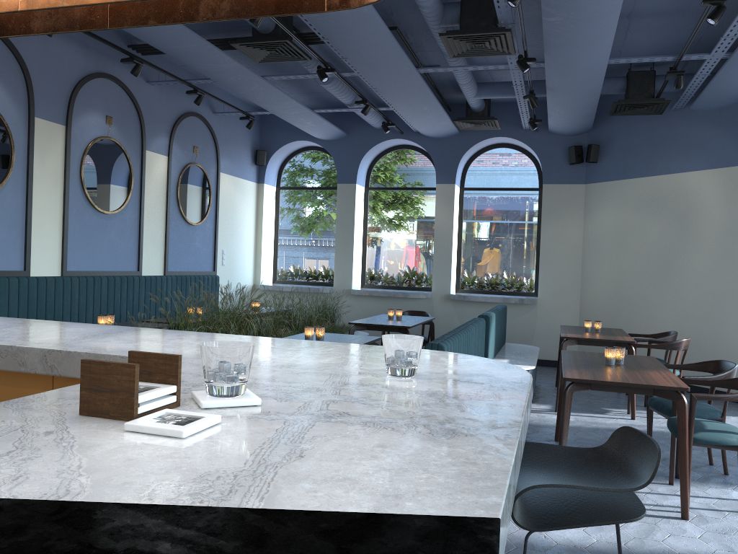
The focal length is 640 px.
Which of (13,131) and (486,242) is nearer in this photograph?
(13,131)

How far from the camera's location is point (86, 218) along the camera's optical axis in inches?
270

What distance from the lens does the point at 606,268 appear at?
29.1ft

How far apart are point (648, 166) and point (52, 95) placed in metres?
7.07

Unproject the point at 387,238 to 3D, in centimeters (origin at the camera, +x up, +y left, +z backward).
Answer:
(64, -30, -1060)

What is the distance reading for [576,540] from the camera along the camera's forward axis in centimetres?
332

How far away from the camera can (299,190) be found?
11.0 metres

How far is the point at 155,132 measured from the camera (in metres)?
7.95

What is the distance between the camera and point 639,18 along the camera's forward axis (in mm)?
6246

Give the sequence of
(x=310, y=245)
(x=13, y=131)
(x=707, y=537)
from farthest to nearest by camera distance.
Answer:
(x=310, y=245) > (x=13, y=131) > (x=707, y=537)

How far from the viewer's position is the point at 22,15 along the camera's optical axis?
2.41 meters

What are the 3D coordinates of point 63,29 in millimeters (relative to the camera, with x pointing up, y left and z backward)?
(914, 1129, -2360)

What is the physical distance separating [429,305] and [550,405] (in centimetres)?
347

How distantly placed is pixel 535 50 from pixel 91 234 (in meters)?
5.35

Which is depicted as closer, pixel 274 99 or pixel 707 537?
pixel 707 537

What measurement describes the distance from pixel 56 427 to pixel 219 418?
26 centimetres

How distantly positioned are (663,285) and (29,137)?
7.37m

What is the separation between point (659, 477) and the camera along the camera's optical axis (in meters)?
4.41

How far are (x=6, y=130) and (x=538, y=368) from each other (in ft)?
23.5

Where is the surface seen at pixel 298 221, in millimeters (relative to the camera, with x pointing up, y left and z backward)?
(952, 1214, -11041)

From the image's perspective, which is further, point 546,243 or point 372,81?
point 546,243

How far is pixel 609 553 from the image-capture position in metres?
3.18

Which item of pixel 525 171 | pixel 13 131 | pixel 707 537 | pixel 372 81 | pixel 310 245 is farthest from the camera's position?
pixel 310 245
